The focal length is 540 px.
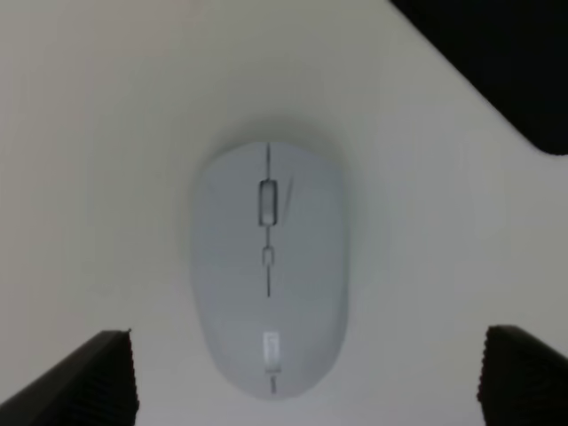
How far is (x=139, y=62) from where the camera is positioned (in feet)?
0.670

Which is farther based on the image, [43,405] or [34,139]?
[34,139]

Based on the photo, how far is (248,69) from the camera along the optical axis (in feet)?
0.671

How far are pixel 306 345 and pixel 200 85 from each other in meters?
0.110

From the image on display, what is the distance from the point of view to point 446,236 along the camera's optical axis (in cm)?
21.6

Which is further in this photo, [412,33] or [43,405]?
[412,33]

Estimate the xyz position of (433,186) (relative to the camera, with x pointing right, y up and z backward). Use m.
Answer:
(0.059, 0.009, -0.212)

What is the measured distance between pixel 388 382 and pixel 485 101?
0.391 ft

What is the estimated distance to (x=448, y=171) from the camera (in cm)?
21.1

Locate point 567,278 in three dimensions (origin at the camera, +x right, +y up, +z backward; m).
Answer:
(0.114, -0.027, -0.218)

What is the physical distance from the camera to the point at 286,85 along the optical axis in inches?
8.11

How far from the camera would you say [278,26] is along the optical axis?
20.1 centimetres

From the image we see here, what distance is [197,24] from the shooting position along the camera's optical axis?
0.202 m

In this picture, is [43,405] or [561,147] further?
[561,147]

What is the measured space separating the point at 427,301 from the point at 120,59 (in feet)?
0.501

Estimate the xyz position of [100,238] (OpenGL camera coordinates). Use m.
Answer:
(-0.072, -0.011, -0.214)

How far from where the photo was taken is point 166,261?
0.215 m

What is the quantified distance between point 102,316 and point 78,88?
90mm

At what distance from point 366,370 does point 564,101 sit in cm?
13.0

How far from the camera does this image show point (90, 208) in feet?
0.699

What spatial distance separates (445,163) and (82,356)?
155 millimetres
